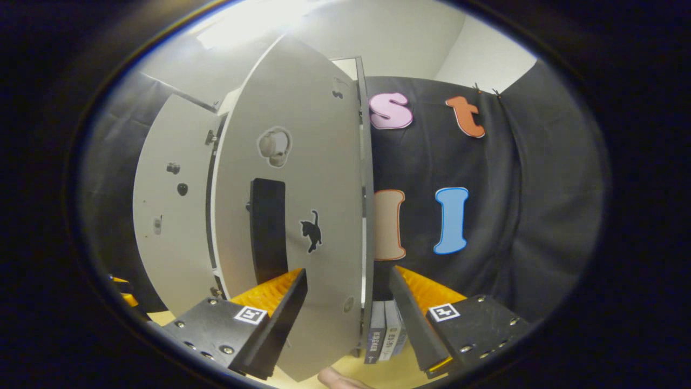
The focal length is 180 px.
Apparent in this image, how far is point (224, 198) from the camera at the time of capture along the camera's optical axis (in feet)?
0.390

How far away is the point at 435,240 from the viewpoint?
2.112 ft

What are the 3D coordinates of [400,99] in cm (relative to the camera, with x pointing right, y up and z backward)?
(25.8, 53.5, -67.8)

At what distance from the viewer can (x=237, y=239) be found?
0.420 feet

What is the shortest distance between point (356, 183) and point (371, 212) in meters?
0.069

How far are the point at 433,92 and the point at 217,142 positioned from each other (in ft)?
3.276

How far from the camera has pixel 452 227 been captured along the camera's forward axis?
2.063 feet

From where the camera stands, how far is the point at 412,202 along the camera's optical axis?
0.660 meters

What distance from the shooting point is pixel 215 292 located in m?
0.375

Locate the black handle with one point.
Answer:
[268,232]

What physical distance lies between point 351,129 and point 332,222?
21.2 centimetres

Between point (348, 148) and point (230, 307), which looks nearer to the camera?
point (230, 307)

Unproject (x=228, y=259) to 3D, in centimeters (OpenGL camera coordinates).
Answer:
(-10.1, -5.9, -11.4)

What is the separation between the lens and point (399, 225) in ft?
2.189

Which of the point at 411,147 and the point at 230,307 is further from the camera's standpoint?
the point at 411,147

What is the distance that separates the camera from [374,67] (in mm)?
1346

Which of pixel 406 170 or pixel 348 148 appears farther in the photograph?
pixel 406 170

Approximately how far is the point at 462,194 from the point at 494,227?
0.265 meters
